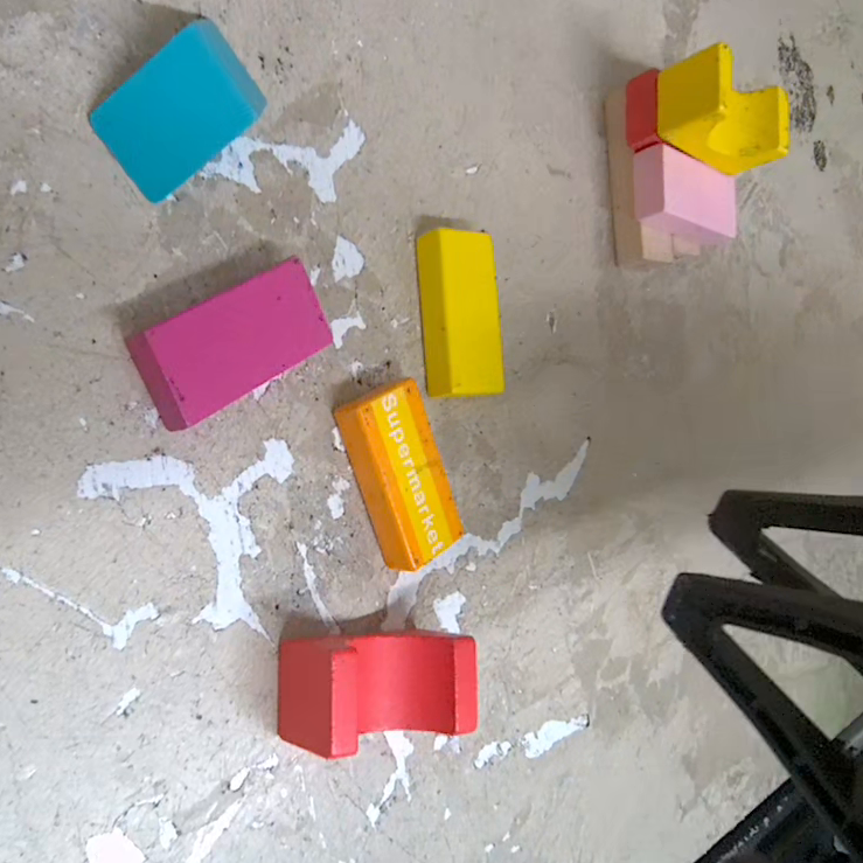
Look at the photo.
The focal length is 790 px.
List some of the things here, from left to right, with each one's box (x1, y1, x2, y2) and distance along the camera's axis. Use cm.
blue block: [90, 19, 266, 202], 22.6 cm
pink block: [127, 259, 332, 430], 22.9 cm
red block: [278, 633, 478, 759], 23.4 cm
yellow rectangular block: [334, 380, 464, 572], 27.0 cm
yellow rectangular block: [417, 228, 504, 397], 29.3 cm
red block: [625, 70, 662, 153], 35.4 cm
pink block: [633, 144, 737, 250], 35.4 cm
yellow arch block: [657, 44, 791, 175], 33.1 cm

